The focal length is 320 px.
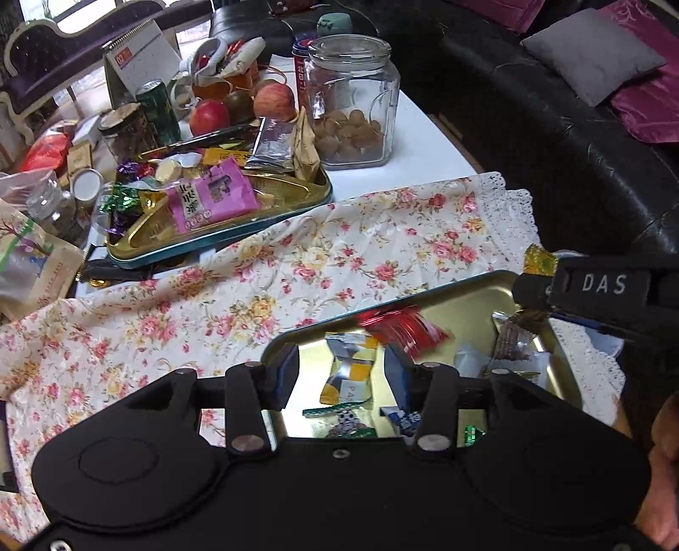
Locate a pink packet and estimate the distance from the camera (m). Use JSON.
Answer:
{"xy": [210, 199], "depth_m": 0.352}

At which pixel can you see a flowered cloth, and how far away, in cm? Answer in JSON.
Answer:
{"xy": [297, 263], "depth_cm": 38.0}

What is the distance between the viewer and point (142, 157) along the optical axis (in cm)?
39.9

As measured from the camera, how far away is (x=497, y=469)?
0.048 m

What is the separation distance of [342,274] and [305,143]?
0.187 m

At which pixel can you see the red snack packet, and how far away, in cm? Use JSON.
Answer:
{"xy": [403, 326], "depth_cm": 32.5}

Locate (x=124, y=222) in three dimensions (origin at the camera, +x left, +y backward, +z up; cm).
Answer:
(27.4, -32.4, 6.7)

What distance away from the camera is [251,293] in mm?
358

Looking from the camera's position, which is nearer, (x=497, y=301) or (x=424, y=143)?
(x=497, y=301)

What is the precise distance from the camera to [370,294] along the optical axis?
35.8 centimetres

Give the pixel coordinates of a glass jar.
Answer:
(352, 102)

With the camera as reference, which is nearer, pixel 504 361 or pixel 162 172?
pixel 504 361

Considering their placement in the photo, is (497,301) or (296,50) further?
(296,50)

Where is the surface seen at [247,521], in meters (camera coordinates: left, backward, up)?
(0.016, -0.039, -0.041)

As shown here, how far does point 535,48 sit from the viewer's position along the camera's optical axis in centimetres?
66.8

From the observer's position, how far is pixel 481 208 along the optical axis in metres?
0.415

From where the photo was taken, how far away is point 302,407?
0.958ft

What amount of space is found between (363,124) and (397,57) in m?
0.659

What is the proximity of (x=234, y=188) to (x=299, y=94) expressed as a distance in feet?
0.828

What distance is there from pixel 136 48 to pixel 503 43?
1.049 metres

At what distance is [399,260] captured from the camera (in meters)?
0.382
